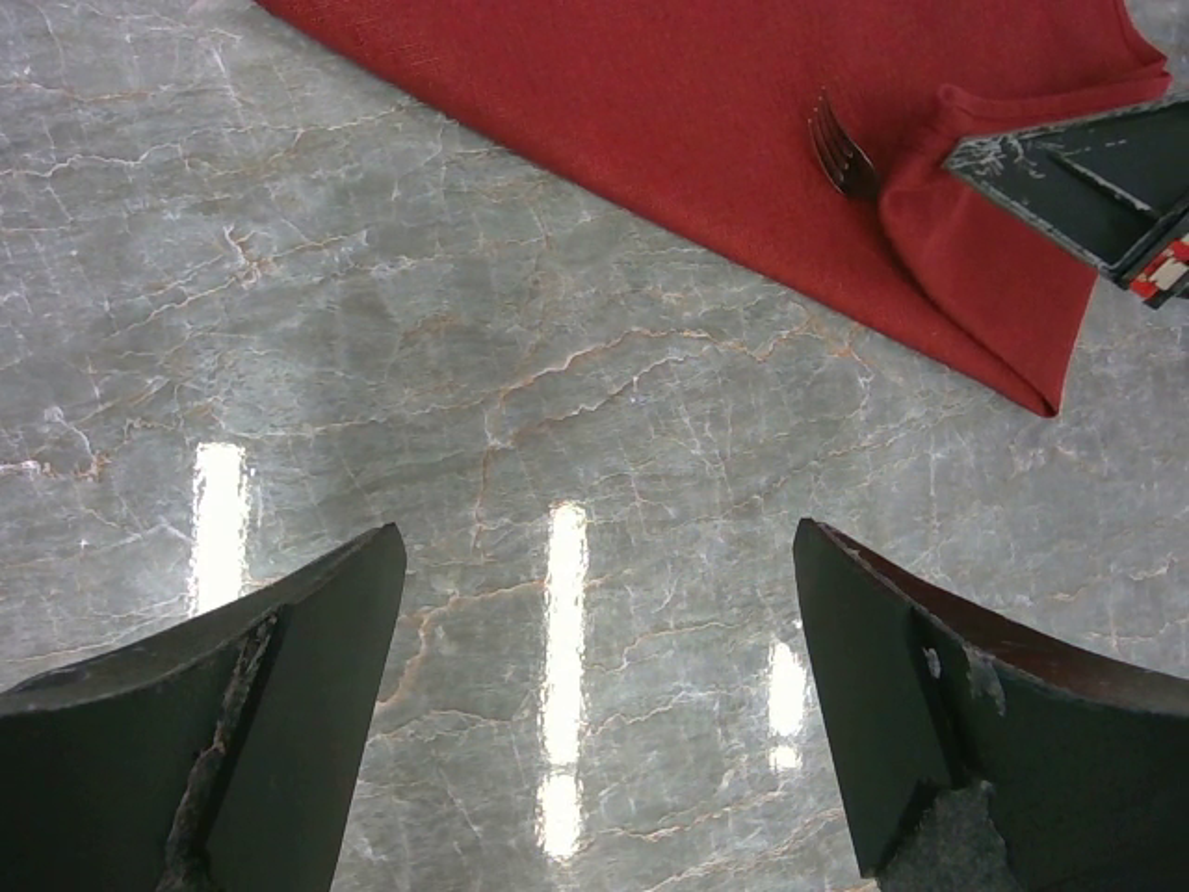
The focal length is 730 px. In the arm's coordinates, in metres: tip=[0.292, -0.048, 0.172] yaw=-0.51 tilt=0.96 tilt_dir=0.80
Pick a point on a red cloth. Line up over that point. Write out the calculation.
Red cloth: at (671, 106)
Where the gripper would land: (465, 506)
Offset right in the picture ~ 0.090 m
Offset up in the picture ~ 0.179 m
Picture right, in the arm's axes = (cos(yaw), sin(yaw)) = (cos(-0.51), sin(-0.51)) = (0.873, -0.488)
Picture up, in the arm's axes = (-sin(yaw), cos(yaw)) = (0.488, 0.873)
Move = offset right * picture right + offset up * picture up = 0.090 * (0.873, -0.488) + 0.179 * (0.488, 0.873) = (0.166, 0.112) m
Target = tip + move = (0.292, -0.048) + (0.166, 0.112) = (0.458, 0.064) m
Distance to move = sqrt(0.166**2 + 0.112**2) = 0.200 m
Lined up already (within 0.02 m)? 0.200 >= 0.02, so no
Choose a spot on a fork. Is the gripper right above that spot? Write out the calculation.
Fork: at (848, 168)
Where the gripper would land: (465, 506)
Offset right in the picture ~ 0.187 m
Offset up in the picture ~ 0.164 m
Picture right, in the arm's axes = (cos(yaw), sin(yaw)) = (cos(-0.51), sin(-0.51)) = (0.873, -0.488)
Picture up, in the arm's axes = (-sin(yaw), cos(yaw)) = (0.488, 0.873)
Move = offset right * picture right + offset up * picture up = 0.187 * (0.873, -0.488) + 0.164 * (0.488, 0.873) = (0.243, 0.052) m
Target = tip + move = (0.292, -0.048) + (0.243, 0.052) = (0.535, 0.004) m
Distance to move = sqrt(0.243**2 + 0.052**2) = 0.249 m
Lined up (within 0.02 m)? 0.249 >= 0.02, so no
